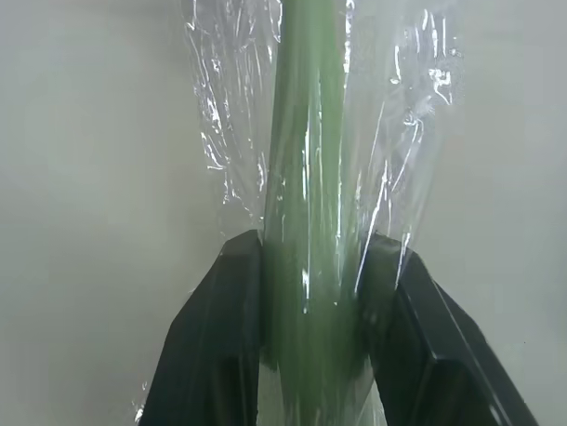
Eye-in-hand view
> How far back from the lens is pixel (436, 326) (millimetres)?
61
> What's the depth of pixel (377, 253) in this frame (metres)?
0.073
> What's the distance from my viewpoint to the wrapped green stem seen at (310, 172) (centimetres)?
7.5
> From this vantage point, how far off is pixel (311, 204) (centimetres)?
7.4
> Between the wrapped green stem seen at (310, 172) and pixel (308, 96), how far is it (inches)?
0.6
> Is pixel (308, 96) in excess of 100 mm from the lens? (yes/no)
no
